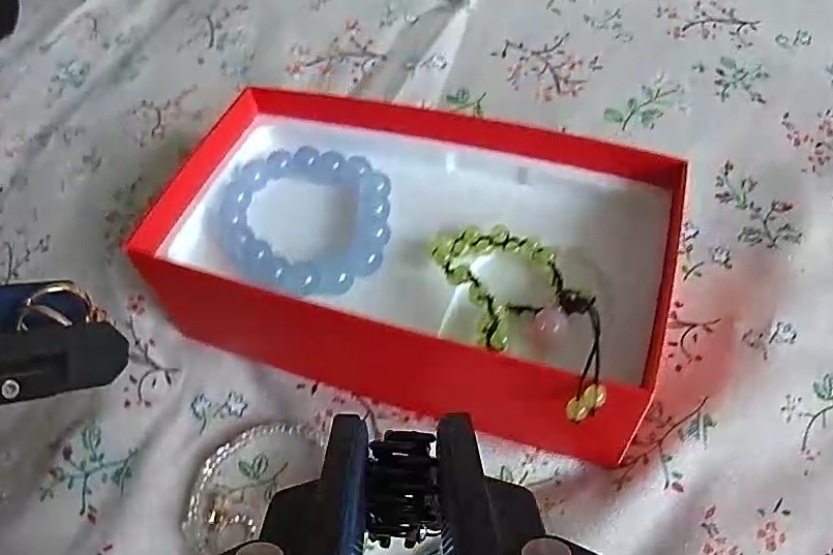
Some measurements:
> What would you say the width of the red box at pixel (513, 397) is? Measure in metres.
roughly 0.108 m
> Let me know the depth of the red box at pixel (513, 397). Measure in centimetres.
roughly 18.2 cm
